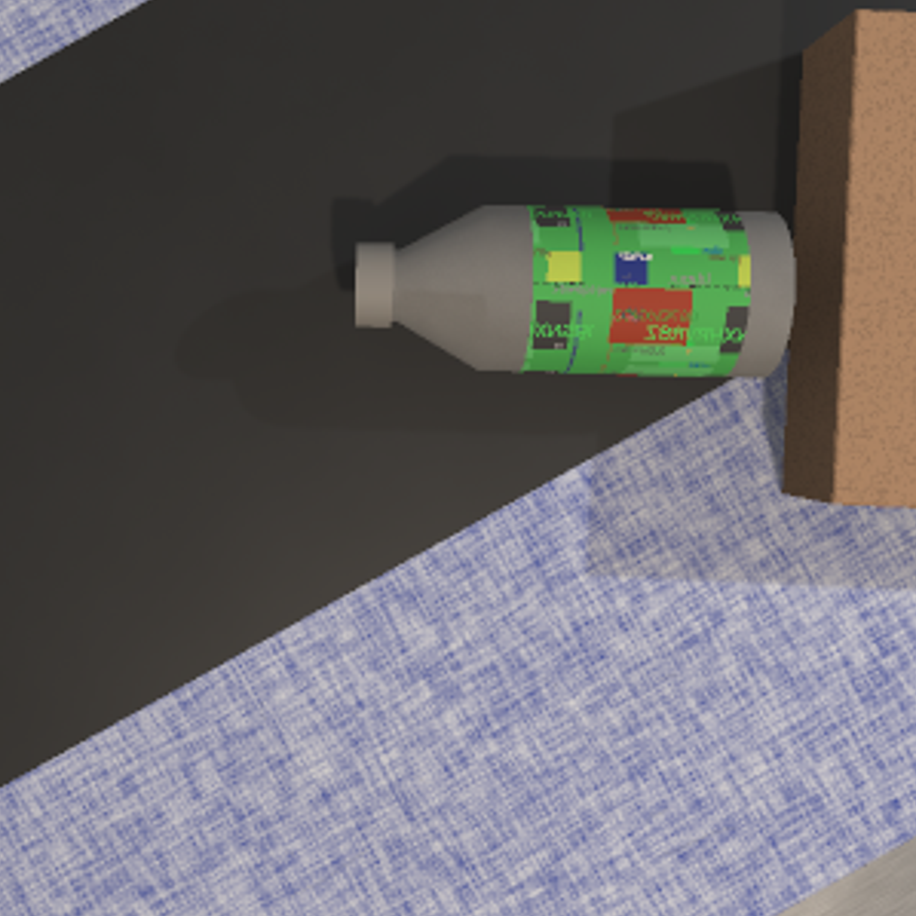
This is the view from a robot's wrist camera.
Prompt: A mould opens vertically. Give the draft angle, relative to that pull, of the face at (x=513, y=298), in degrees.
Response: 78°.

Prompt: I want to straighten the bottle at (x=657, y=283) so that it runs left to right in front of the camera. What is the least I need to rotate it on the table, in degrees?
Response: 2°.

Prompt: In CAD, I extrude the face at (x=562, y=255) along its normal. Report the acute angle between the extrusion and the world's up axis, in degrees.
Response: 18°.

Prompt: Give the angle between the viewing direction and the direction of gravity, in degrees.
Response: 5°.

